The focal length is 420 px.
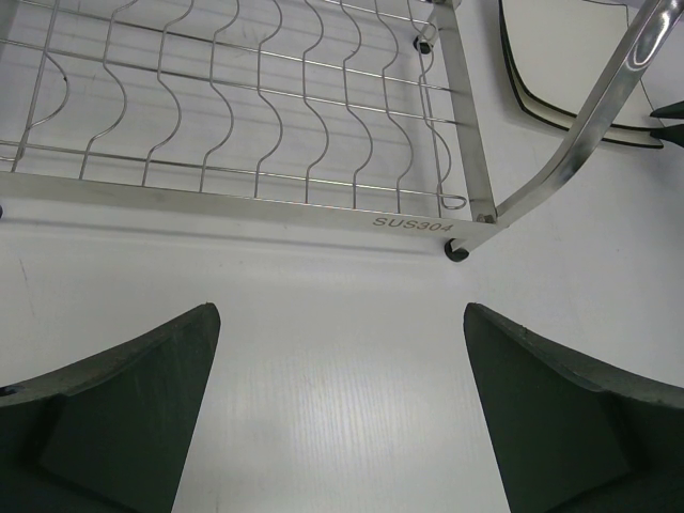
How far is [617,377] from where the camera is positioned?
0.08 m

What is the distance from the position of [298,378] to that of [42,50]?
0.35 metres

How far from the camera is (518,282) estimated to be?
1.340ft

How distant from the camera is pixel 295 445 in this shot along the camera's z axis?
30.3 centimetres

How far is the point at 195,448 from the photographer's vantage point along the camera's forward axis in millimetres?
284

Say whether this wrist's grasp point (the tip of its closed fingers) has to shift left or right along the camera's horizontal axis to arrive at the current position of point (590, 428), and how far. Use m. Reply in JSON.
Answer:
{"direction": "right", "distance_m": 0.045}

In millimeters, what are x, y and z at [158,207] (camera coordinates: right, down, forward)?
(-128, -38, 289)

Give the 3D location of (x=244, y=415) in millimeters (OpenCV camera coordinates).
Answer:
(-72, 109, 300)

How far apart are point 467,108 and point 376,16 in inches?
7.67

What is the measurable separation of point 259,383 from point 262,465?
56 millimetres

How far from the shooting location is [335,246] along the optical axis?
365mm

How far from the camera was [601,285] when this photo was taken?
438 millimetres

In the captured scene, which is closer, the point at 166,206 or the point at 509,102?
the point at 166,206

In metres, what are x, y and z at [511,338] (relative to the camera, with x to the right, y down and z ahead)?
(0.043, 0.019, 0.108)

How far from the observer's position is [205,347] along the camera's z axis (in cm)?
13.6

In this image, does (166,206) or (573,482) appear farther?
(166,206)

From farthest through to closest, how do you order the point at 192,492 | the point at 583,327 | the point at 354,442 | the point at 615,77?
the point at 583,327 → the point at 354,442 → the point at 192,492 → the point at 615,77

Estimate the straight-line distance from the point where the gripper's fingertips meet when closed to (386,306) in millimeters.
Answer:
215

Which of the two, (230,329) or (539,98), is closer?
(230,329)

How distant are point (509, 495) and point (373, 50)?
1.502ft

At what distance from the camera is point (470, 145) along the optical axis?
36.4cm

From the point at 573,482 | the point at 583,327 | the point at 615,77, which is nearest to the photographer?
the point at 573,482

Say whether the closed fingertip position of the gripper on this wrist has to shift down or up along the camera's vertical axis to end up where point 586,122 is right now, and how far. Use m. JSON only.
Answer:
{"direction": "up", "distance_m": 0.102}

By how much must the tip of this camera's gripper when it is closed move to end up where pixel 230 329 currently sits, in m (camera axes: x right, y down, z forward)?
(-0.084, 0.033, 0.167)

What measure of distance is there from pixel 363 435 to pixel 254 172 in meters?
0.23

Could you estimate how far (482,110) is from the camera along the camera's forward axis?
47.7 centimetres
